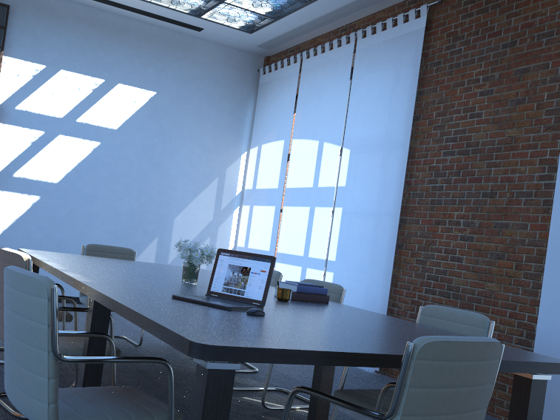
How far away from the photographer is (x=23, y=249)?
5844 mm

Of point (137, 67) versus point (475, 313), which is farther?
point (137, 67)

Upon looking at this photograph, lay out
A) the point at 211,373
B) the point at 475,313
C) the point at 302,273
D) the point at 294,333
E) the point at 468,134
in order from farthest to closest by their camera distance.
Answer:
the point at 302,273 > the point at 468,134 > the point at 475,313 > the point at 294,333 > the point at 211,373

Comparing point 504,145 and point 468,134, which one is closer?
point 504,145

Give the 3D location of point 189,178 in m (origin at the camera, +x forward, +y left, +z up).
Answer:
(9.63, 1.32, 0.46)

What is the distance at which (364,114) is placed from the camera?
7453 millimetres

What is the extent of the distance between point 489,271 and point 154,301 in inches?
136

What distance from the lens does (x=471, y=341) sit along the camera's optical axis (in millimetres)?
2202

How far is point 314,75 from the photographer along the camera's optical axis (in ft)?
28.1

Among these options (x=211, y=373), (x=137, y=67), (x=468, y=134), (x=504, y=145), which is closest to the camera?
(x=211, y=373)

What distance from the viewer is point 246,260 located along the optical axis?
11.3ft

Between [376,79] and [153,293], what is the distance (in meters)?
4.69

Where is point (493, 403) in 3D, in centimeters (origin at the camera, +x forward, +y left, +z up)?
(531, -175, -159)

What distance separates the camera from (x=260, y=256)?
3404 millimetres

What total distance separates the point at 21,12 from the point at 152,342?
15.6 feet

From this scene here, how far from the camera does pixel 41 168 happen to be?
28.4ft

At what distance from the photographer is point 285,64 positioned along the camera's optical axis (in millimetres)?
9341

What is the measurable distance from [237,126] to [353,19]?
2665 millimetres

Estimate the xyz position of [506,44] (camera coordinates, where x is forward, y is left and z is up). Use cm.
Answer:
(582, -198, 145)

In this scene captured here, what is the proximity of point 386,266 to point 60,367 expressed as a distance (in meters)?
3.33

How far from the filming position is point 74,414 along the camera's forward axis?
2468 millimetres

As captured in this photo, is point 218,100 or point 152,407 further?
point 218,100

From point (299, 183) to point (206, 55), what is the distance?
264 centimetres
